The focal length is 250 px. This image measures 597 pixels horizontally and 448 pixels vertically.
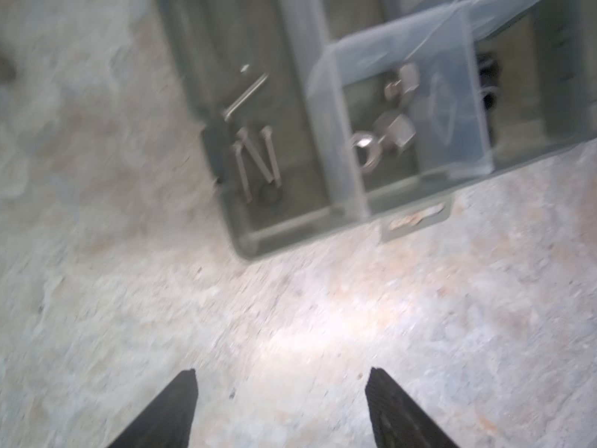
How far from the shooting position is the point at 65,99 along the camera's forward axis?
0.15 m

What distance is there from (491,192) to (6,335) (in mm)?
358

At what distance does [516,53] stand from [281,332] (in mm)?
243

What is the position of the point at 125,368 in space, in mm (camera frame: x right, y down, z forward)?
(-125, 98, 170)

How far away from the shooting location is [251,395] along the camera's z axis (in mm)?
185

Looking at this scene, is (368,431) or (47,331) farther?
(368,431)

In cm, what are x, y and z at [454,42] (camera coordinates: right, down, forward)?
(7.8, -8.5, 13.6)

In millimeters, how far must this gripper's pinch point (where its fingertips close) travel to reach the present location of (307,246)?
98

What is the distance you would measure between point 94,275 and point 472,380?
300mm

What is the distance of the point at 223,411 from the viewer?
18.3 centimetres

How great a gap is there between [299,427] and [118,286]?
17.0 centimetres

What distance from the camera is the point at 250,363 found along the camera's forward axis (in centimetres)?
18.2

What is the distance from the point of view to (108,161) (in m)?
0.16

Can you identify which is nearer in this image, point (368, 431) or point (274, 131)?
point (274, 131)

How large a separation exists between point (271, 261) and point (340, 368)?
0.317 feet

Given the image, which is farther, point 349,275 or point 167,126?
point 349,275

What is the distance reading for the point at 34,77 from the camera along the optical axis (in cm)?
14.6

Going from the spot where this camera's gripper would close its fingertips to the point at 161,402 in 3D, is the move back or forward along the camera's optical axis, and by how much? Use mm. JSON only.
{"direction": "back", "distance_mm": 22}

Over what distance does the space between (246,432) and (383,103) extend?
249 mm

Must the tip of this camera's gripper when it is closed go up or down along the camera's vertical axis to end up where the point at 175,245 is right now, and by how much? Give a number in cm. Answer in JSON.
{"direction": "up", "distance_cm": 4.2}

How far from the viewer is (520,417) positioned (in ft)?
0.72

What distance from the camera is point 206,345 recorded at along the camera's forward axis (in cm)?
17.6

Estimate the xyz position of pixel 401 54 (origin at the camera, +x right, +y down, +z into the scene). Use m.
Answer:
(0.058, -0.089, 0.150)

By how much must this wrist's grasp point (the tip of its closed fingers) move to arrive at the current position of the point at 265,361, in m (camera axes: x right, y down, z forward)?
(-0.019, 0.042, 0.093)

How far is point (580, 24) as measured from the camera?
5.59 inches
